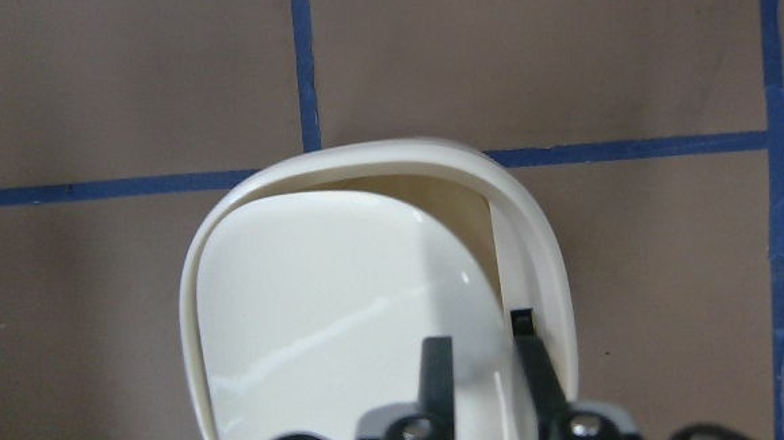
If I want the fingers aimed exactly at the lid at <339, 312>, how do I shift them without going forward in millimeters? Left: 43mm, up: 3mm.
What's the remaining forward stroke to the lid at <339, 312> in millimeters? About 40mm.
